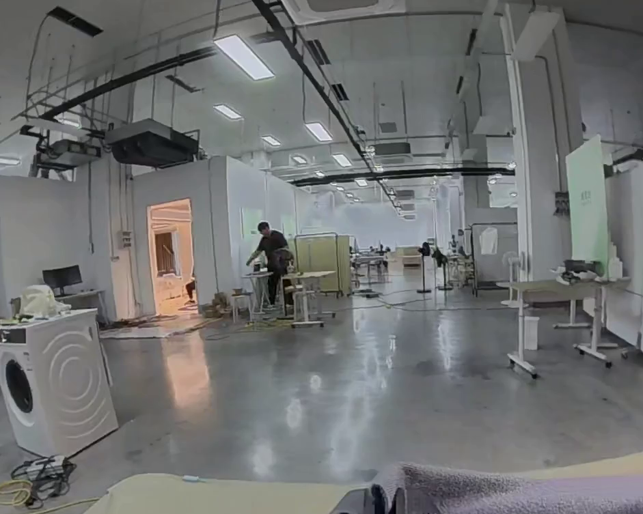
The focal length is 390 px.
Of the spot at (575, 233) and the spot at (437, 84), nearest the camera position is the spot at (575, 233).
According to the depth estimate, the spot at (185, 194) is 23 feet from the camera.
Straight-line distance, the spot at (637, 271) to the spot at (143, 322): 24 feet.
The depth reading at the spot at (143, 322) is 22 feet.
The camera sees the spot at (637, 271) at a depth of 9 feet.
